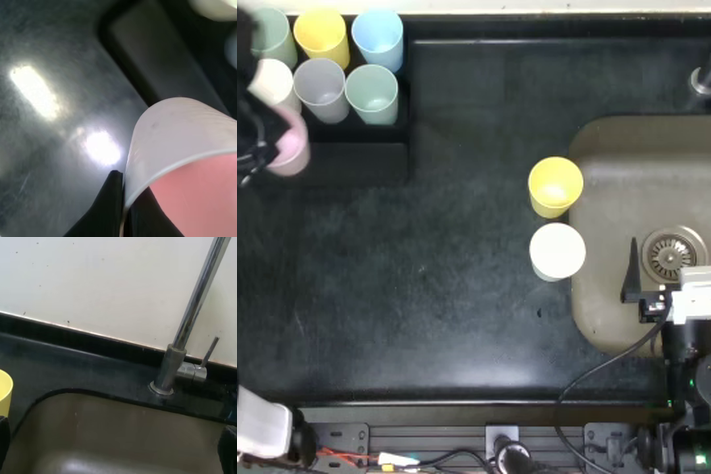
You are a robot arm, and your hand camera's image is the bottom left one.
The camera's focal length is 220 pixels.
[request] Which way to the faucet at <188, 322> from the tool tip, left or right? Return JSON.
[reply] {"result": "right"}
